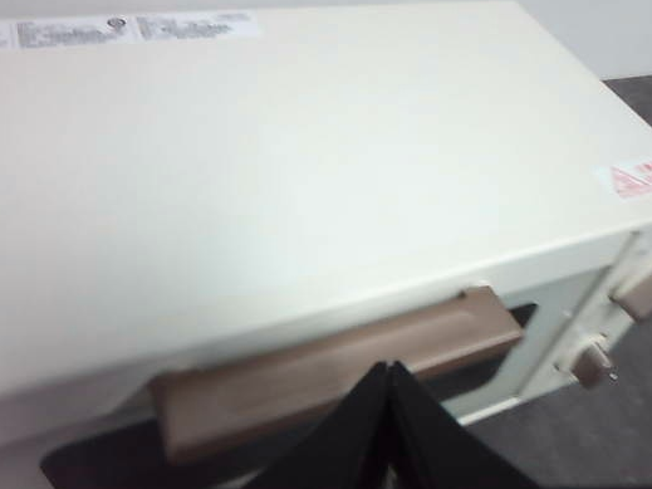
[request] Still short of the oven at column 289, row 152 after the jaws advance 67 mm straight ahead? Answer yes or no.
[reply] yes
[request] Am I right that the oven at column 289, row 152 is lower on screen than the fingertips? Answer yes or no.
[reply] No.
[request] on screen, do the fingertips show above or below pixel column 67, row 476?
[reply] The fingertips appear above pixel column 67, row 476 in the photo.
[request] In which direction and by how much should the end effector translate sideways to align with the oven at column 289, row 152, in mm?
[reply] Best guess: 43 mm to the left.
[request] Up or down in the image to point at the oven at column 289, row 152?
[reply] Go up.
